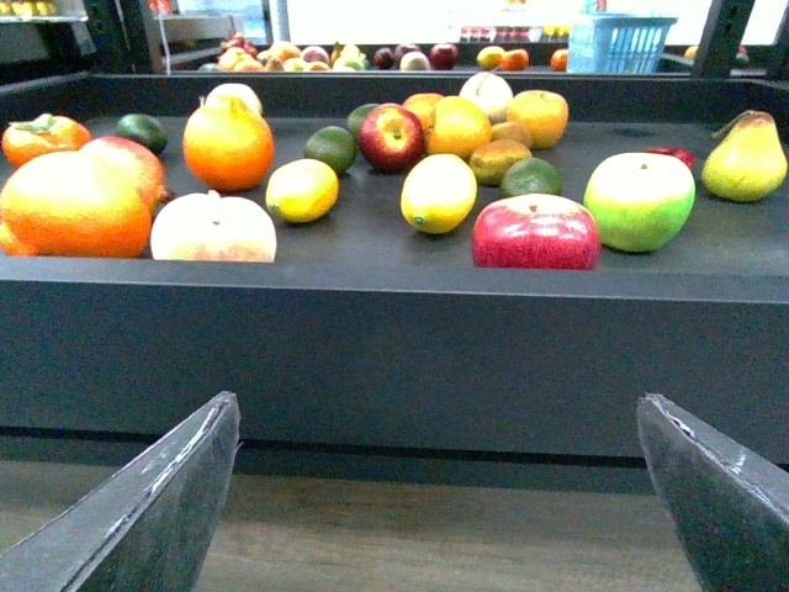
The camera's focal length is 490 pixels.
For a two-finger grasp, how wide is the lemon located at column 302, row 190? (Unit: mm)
67

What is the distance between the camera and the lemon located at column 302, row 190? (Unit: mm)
449

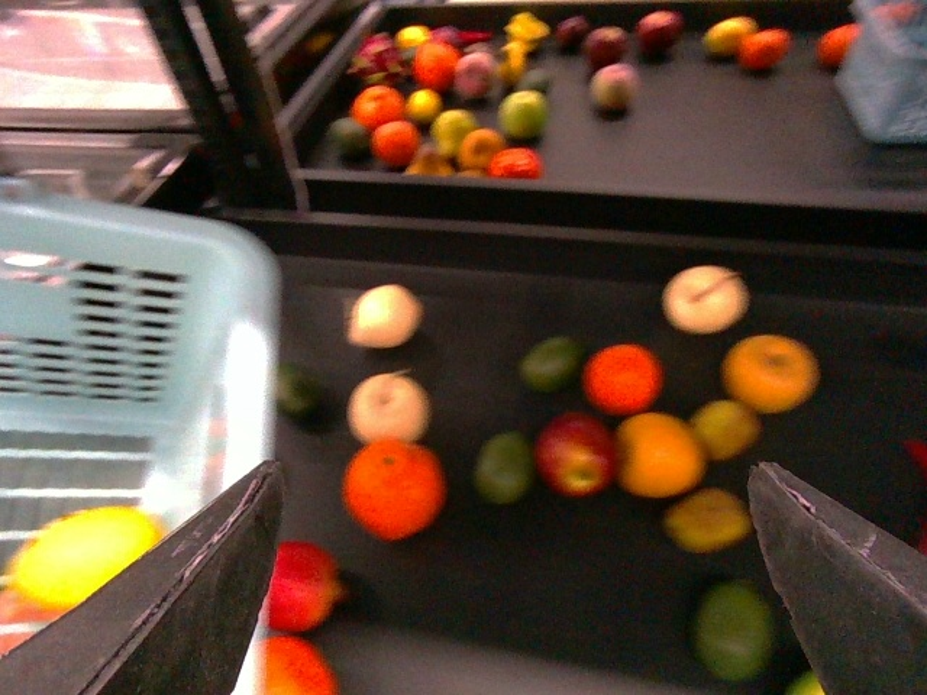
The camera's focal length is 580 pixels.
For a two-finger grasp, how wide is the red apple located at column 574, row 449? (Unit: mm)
83

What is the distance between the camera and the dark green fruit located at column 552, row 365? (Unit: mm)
686

